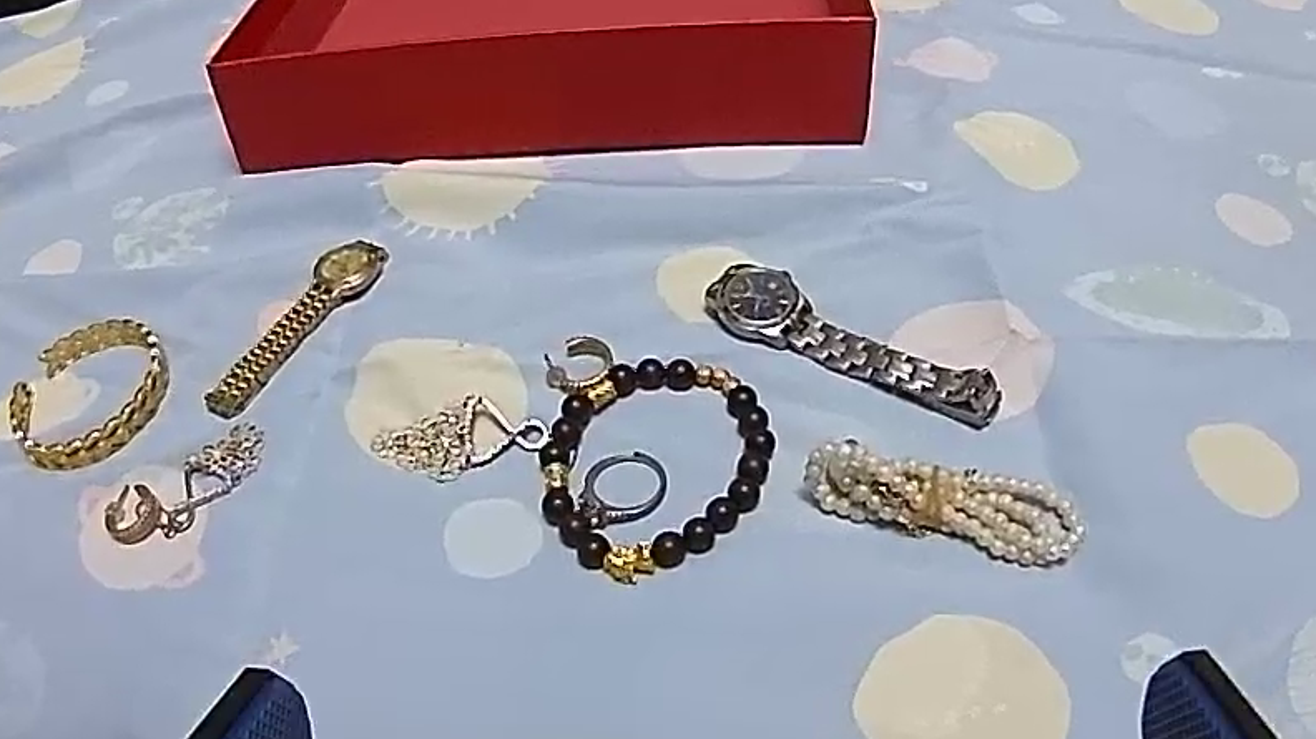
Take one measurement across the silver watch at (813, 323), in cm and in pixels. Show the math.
Actual span: about 9.0 cm
Edges: (710, 285), (1000, 394)
Span in the image = sqrt((1000 - 710)^2 + (394 - 285)^2) = 310 px
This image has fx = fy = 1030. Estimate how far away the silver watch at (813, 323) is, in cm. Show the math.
Distance = focal length * actual span / span in the image = 1030 * 9.0 / 310 = 29.9 cm
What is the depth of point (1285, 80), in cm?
39.9
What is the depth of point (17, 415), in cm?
27.8
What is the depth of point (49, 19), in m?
0.497
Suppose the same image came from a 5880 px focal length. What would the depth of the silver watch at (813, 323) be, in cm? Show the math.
Distance = focal length * actual span / span in the image = 5880 * 9.0 / 310 = 170.7 cm
